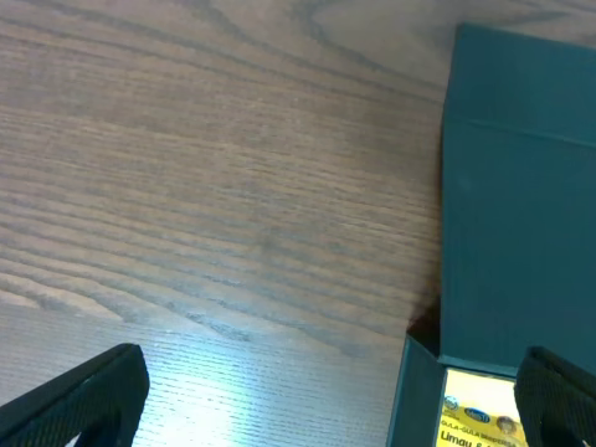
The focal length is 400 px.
- finger-to-dark green matte rectangular box at (582, 255) gap: 9.2 inches
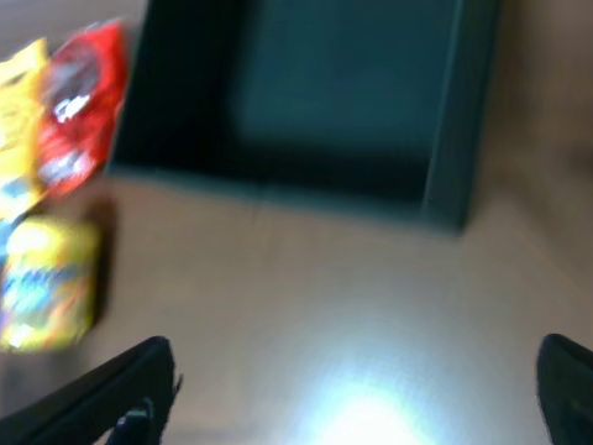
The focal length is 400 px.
- finger-to-red snack packet at (88, 67) gap: 14.2 inches
